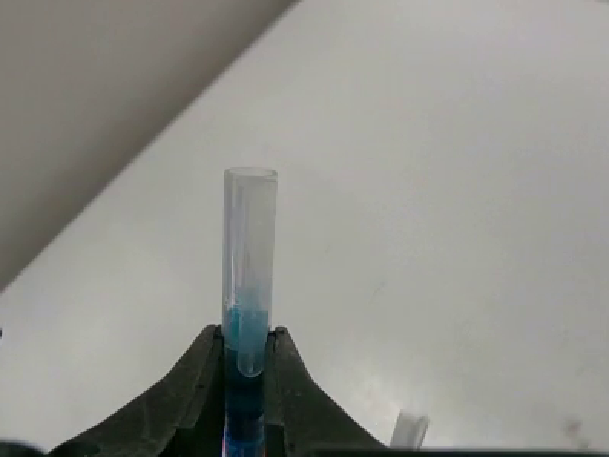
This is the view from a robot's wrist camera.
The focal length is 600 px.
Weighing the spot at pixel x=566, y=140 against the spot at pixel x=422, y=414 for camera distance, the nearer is the spot at pixel x=422, y=414.
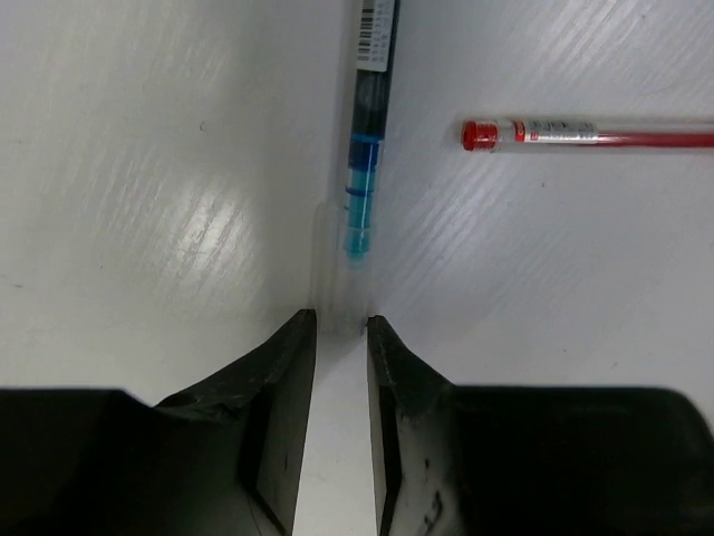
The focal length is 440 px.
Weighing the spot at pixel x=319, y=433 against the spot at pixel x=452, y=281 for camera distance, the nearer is the spot at pixel x=452, y=281.
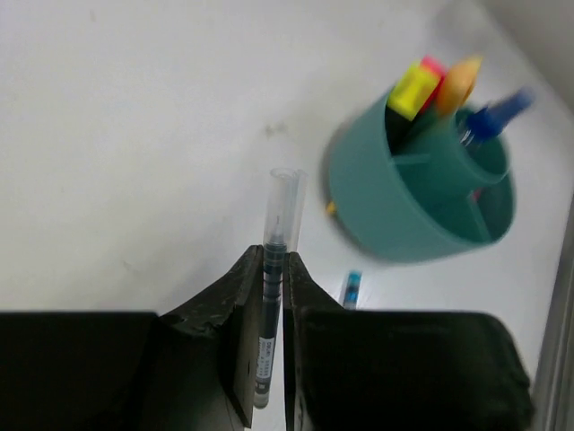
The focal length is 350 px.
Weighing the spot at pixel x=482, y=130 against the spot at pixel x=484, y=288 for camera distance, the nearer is the spot at pixel x=482, y=130.
